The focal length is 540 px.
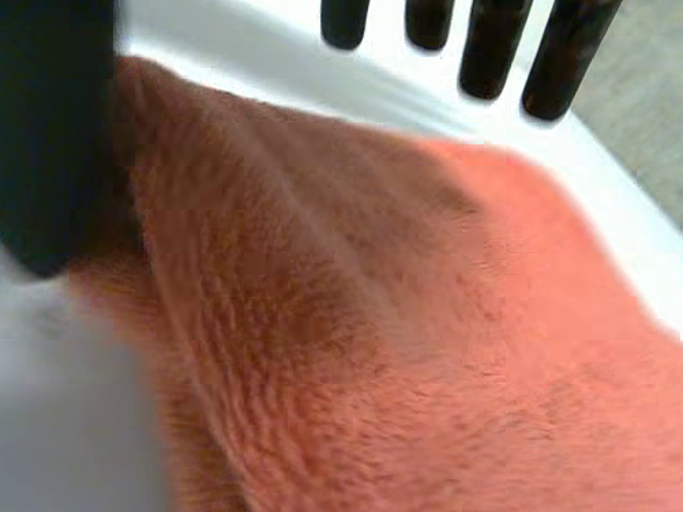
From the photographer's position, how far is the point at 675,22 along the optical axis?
2.238 feet

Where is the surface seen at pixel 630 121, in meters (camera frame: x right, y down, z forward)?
(0.383, -0.178, 0.710)

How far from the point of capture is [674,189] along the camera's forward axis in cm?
65.4

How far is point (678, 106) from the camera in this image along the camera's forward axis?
2.177 feet

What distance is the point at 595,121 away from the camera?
751 mm

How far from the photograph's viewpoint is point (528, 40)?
764 millimetres

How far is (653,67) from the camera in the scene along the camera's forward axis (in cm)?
69.6

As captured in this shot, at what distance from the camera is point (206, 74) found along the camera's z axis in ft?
0.848

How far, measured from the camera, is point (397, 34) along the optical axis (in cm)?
51.0

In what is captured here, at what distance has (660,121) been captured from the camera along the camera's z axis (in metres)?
0.677
